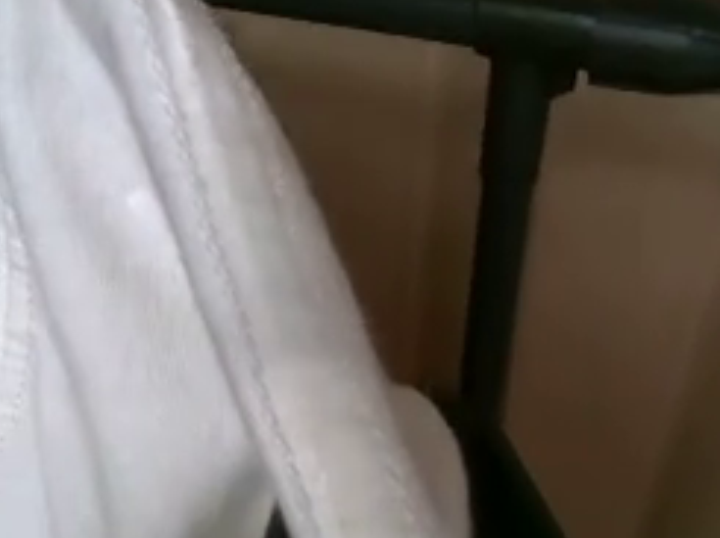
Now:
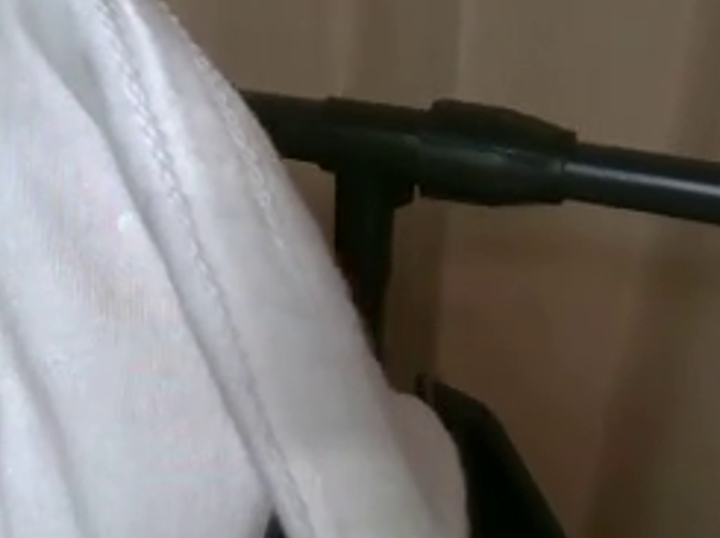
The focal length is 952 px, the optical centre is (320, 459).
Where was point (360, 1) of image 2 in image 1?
out of view
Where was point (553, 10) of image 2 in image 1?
out of view
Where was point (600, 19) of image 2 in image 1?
out of view
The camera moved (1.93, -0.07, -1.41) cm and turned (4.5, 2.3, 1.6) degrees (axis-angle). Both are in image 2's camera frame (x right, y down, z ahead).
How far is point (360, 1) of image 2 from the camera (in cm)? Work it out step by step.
Match in image 1: out of view, so can't triangulate
Depth ≈ 57.2 cm
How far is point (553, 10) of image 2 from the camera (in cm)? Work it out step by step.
Match in image 1: out of view, so can't triangulate
Depth ≈ 53.3 cm
